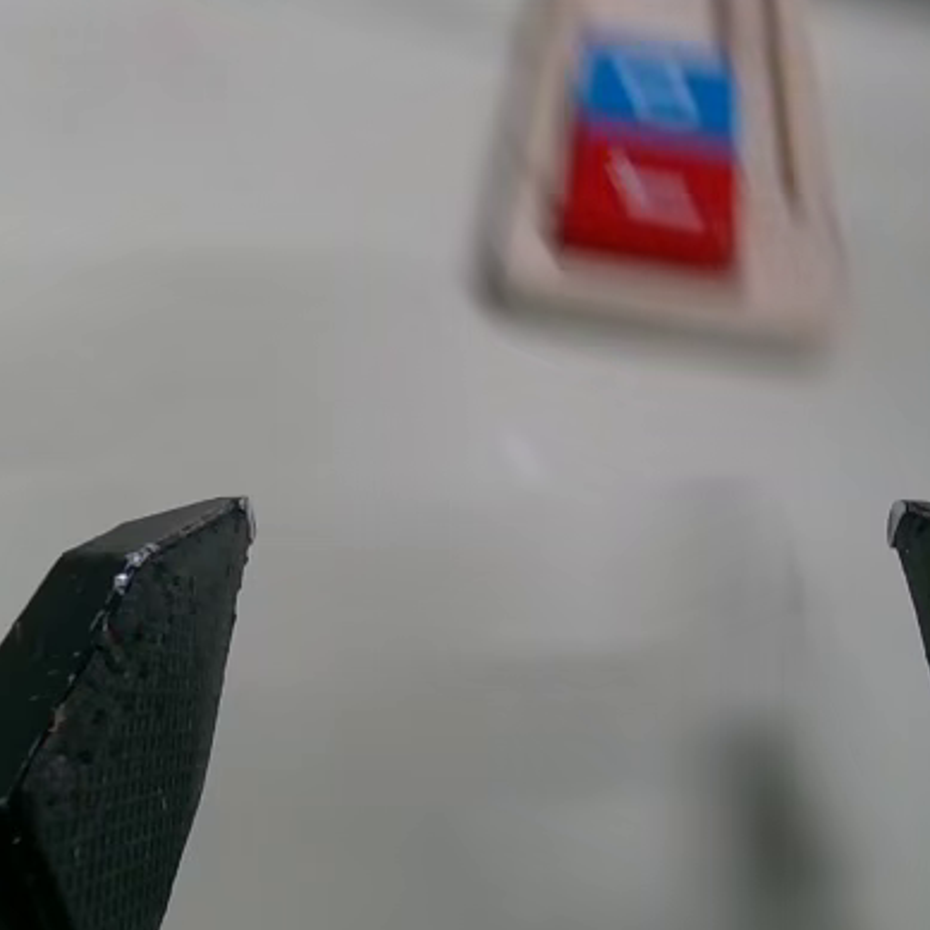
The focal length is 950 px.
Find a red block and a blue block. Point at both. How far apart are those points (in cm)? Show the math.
Red block: at (639, 197), depth ≈ 16.9 cm
Blue block: at (670, 92), depth ≈ 19.2 cm
Difference in the image plane ≈ 3.0 cm
Depth difference = 19.2 − 16.9 = 2.3 cm
Distance = √(difference in the image plane² + depth difference²) = √(3.0² + 2.3²) = 3.8 cm
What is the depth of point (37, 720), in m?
0.060
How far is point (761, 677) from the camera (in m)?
0.123
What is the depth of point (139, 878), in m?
0.070
